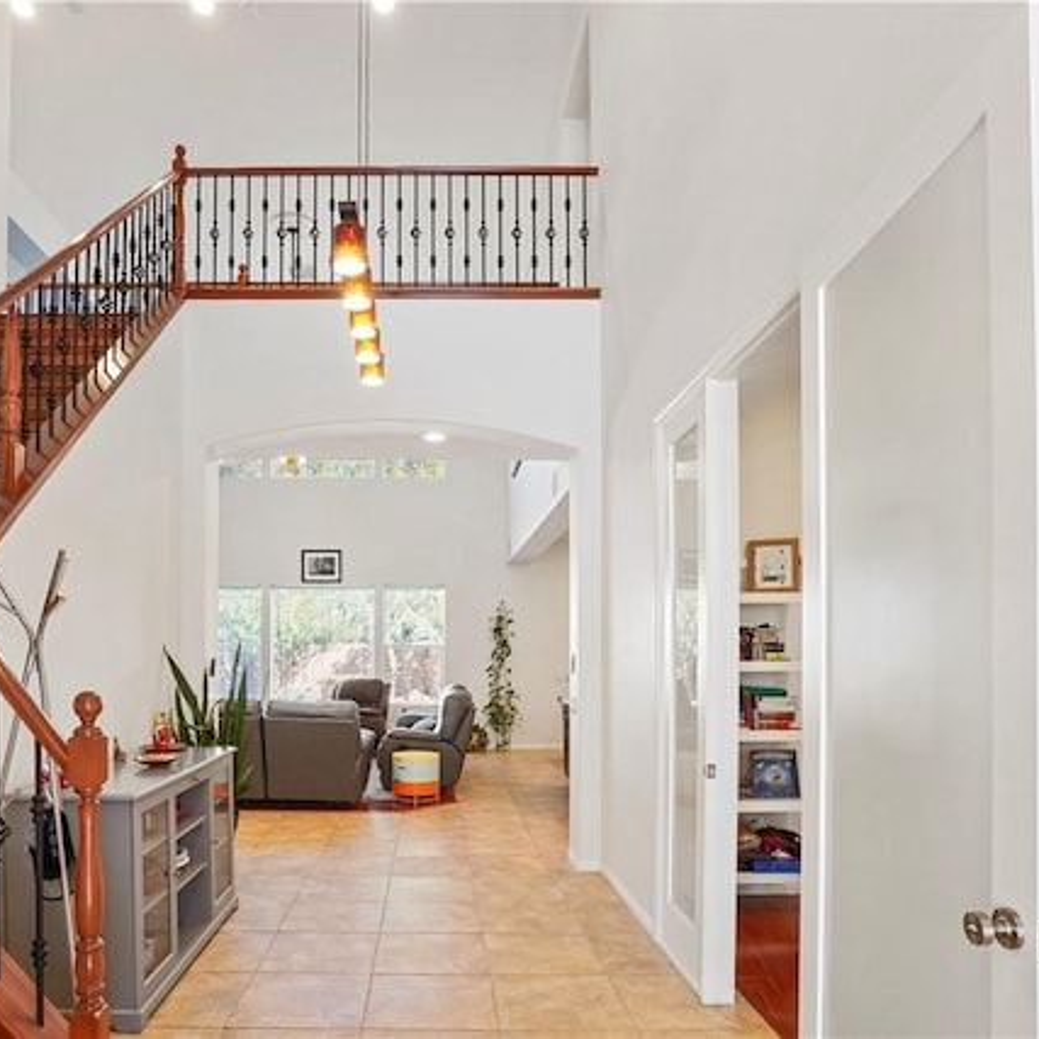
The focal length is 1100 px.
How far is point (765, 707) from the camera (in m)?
5.33
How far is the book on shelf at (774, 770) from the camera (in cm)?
526.2
